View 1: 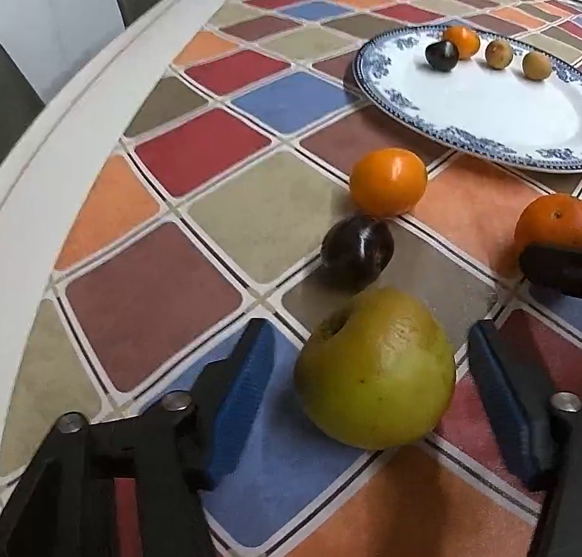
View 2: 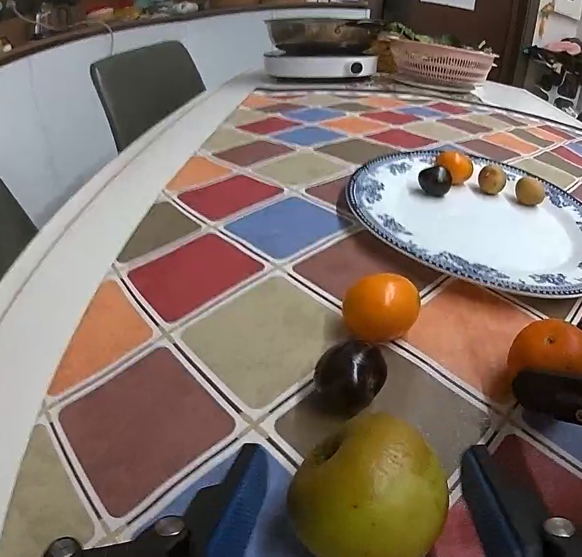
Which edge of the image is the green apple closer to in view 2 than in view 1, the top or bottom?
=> bottom
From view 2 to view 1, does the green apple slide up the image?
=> yes
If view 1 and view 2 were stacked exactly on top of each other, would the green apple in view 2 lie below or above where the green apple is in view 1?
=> below
